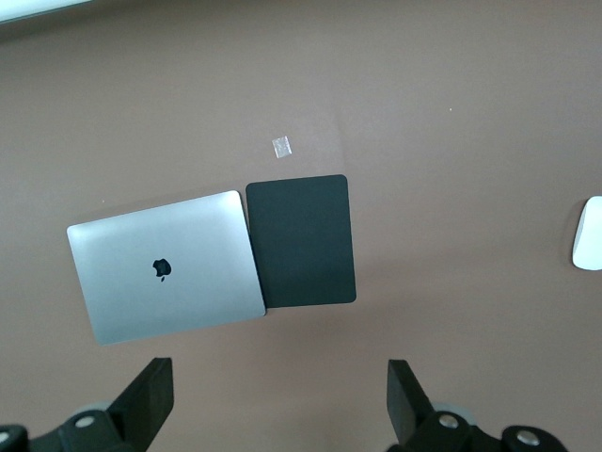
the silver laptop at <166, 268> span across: 8 inches.
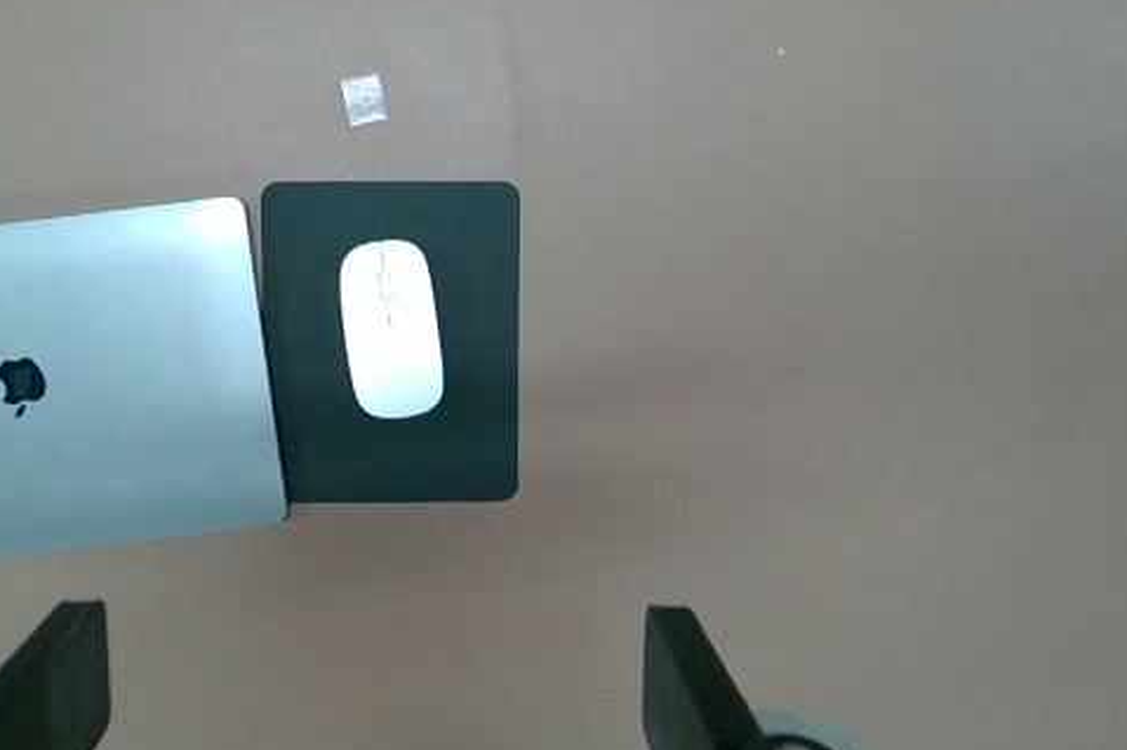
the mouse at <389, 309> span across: 2 inches.
